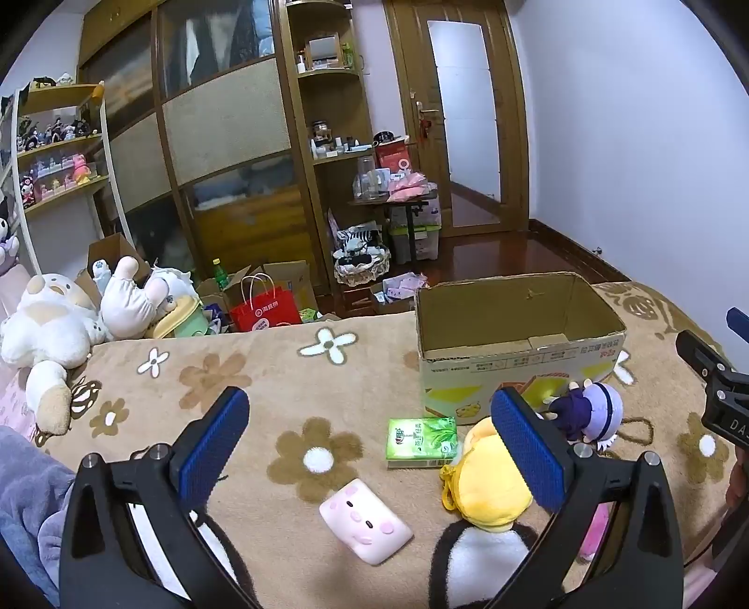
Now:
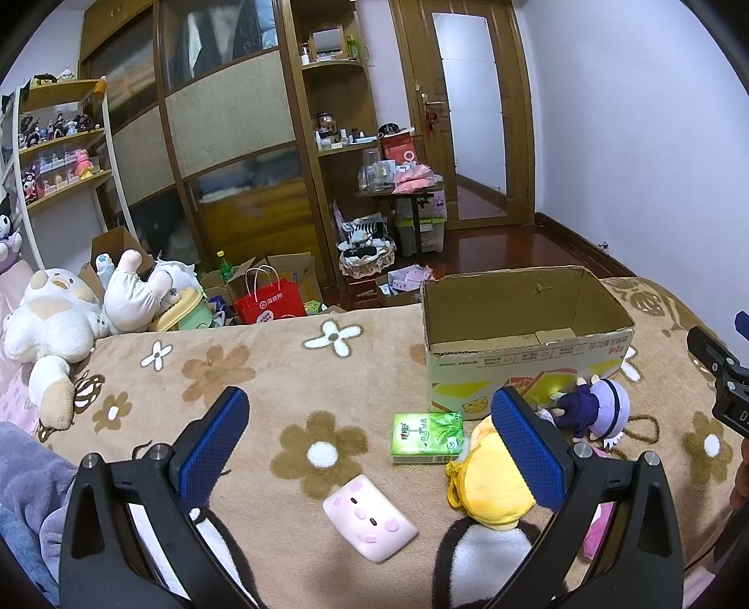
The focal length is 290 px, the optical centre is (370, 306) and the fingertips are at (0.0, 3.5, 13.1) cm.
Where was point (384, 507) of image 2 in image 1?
[380, 510]
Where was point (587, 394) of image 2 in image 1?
[580, 397]
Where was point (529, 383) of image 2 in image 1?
[521, 388]
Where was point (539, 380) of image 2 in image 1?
[532, 384]
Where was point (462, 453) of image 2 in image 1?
[456, 457]
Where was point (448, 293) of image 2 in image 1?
[441, 300]
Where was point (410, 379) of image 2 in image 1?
[403, 384]
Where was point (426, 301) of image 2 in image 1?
[419, 309]
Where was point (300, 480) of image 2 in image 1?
[296, 485]
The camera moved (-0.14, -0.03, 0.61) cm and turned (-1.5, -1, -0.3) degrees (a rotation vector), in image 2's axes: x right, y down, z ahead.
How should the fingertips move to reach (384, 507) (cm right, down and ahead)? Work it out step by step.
Same point in image 1: (380, 510)
Lens distortion: too large to triangulate
Depth ≈ 19.2 cm
Right of the camera ≈ 1.1 cm
Down from the camera ≈ 16.3 cm
From the fingertips = (right, down, depth) − fingertips = (1.1, 16.3, 19.2) − (0.0, 3.5, 13.1) = (1.1, 12.8, 6.1) cm
Between the fingers? no
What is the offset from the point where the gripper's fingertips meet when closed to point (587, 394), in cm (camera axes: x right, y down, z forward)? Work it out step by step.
Same point in image 1: (580, 397)
Lens distortion: too large to triangulate
Depth ≈ 23.0 cm
Right of the camera ≈ 22.8 cm
Down from the camera ≈ 9.2 cm
From the fingertips = (right, down, depth) − fingertips = (22.8, 9.2, 23.0) − (0.0, 3.5, 13.1) = (22.8, 5.7, 9.9) cm
Between the fingers? no
